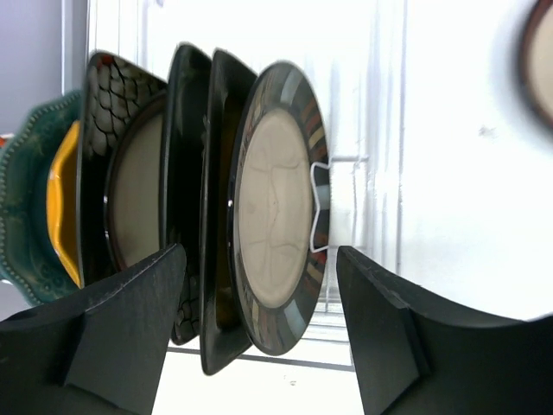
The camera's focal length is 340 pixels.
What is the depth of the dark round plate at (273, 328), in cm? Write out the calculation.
Real size ≈ 20.6 cm
Edges: (279, 62), (279, 354)
Apparent size = 354 − 62 = 292 px
Depth = focal length × real size ÷ apparent size = 340 × 20.6 ÷ 292 = 24.0 cm
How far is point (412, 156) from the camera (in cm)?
37.2
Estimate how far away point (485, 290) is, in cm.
36.2
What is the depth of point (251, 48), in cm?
39.9
